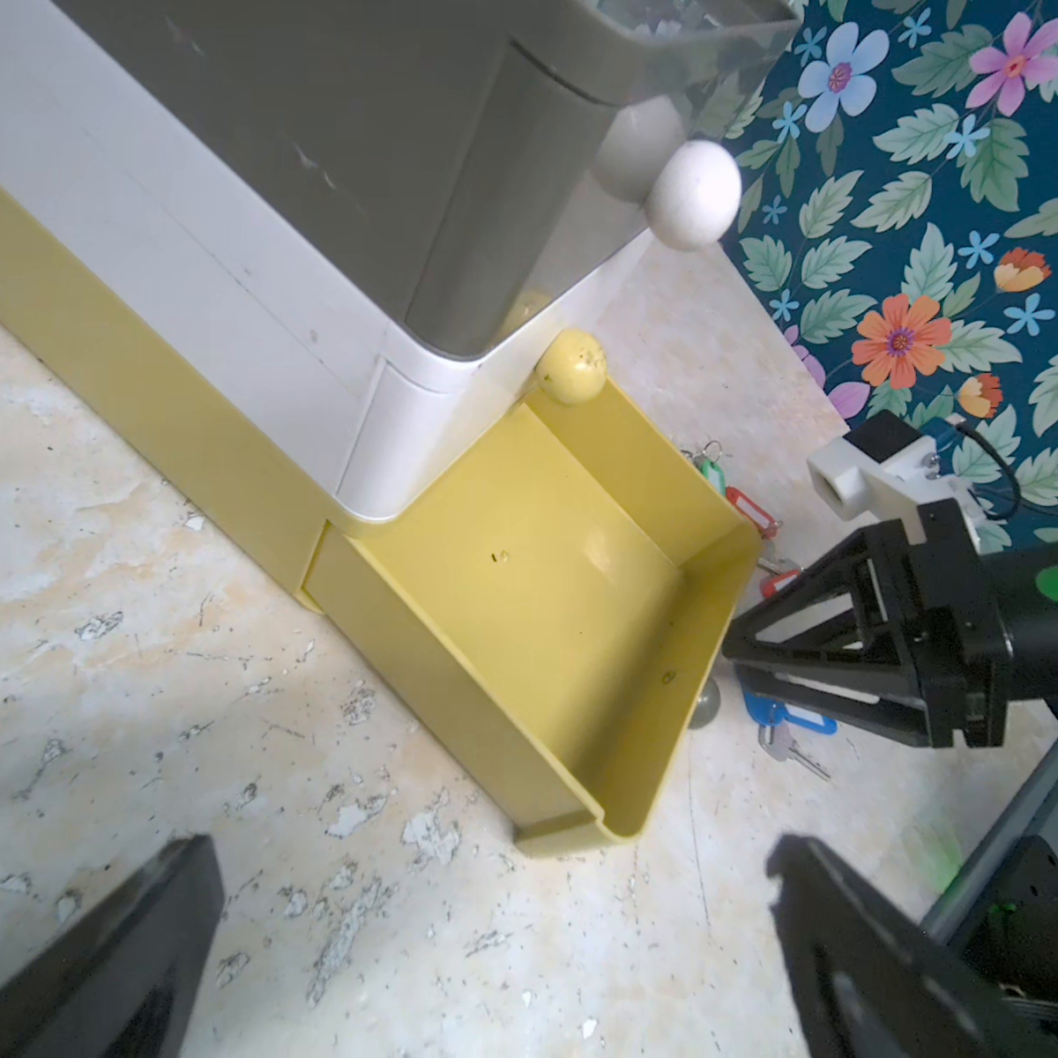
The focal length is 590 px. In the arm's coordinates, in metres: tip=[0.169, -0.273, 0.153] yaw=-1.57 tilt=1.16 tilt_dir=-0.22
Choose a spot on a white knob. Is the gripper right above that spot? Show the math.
White knob: at (700, 185)
Going straight down, the gripper lands at: (312, 937)
Offset right in the image ≈ 0.040 m
Offset up in the image ≈ 0.164 m
Image right, in the arm's axes = (cos(yaw), sin(yaw)) = (cos(-1.57), sin(-1.57)) = (0.001, -1.000)
Image up, in the arm's axes = (-sin(yaw), cos(yaw)) = (1.000, 0.001)
Move = offset right × image right + offset up × image up = 0.040 × (0.001, -1.000) + 0.164 × (1.000, 0.001) = (0.164, -0.040) m
Goal = tip + move = (0.169, -0.273) + (0.164, -0.040) = (0.333, -0.313) m
Length of the move = √(0.164² + (-0.040)²) = 0.169 m
Lined up (within 0.02 m)? 0.169 ≥ 0.02, so no
